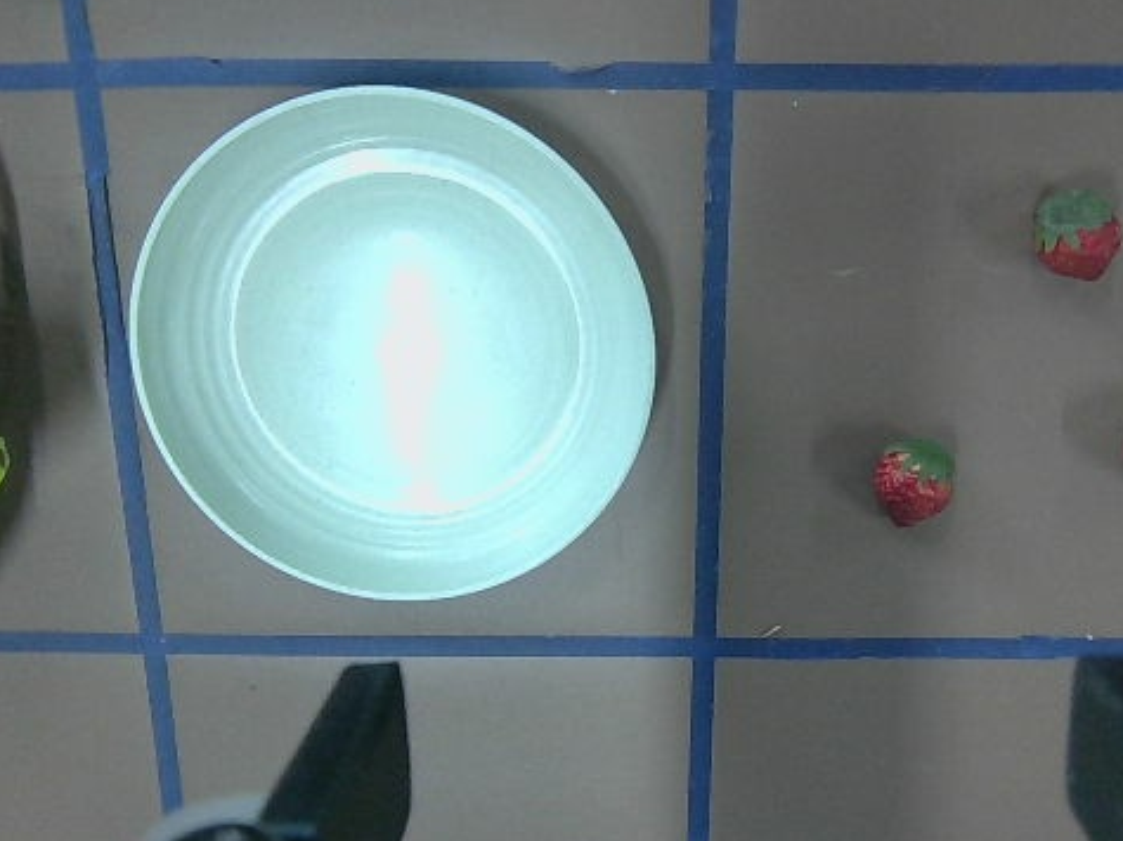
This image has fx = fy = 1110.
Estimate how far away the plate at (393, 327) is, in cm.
41.7
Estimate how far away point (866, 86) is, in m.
0.412
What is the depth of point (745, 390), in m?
0.448
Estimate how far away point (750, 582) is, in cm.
47.3
